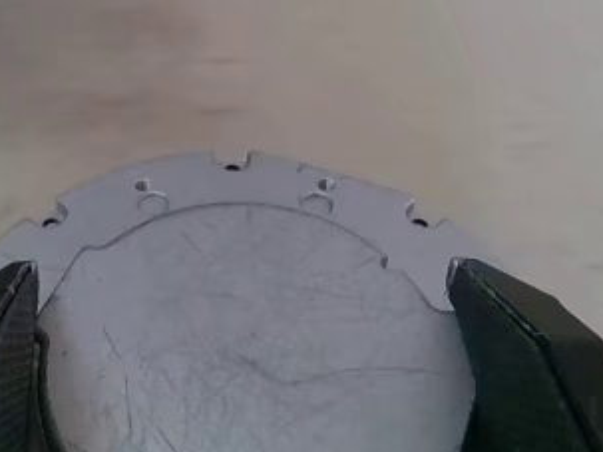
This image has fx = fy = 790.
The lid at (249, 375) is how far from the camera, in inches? Somewhere near 3.7 in.
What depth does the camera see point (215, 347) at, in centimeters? It's 9.7 cm away.
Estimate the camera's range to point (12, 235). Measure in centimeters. It's about 10.8 cm away.
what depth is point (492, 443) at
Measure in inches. I'd estimate 3.7 in.
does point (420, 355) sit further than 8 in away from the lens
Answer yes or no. no
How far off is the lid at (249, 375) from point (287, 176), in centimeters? approx 3.5 cm
